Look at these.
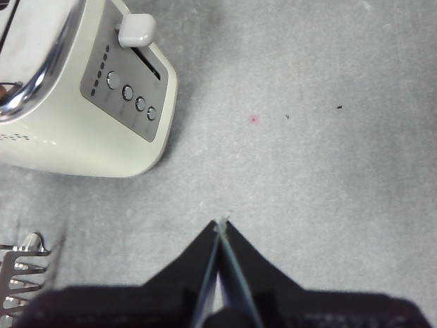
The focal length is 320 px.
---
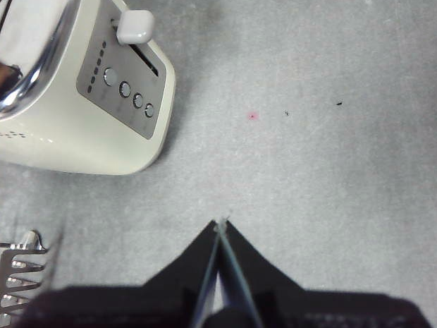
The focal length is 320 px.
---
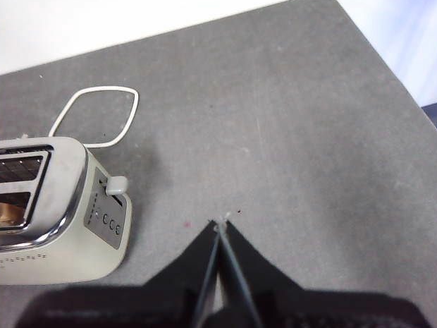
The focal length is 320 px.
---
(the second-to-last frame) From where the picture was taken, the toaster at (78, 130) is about 0.24 meters away.
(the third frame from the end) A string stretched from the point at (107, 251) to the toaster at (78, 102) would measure 0.19 meters.
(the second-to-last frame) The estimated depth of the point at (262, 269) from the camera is 0.09 meters.
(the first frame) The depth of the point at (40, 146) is 0.25 meters.
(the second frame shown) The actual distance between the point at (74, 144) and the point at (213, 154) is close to 0.14 meters.
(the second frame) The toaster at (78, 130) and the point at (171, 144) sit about 0.13 meters from each other.
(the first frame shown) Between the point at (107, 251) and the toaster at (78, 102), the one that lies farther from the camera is the point at (107, 251).
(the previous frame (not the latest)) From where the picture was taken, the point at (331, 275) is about 0.28 meters away.
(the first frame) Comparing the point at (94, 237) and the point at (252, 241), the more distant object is the point at (94, 237).
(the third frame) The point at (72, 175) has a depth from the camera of 0.38 meters.
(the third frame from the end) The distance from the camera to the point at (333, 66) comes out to 0.33 meters.
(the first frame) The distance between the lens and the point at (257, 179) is 0.32 meters.
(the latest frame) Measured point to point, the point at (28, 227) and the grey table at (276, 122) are 0.43 meters apart.
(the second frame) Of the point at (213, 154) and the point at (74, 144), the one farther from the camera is the point at (213, 154).
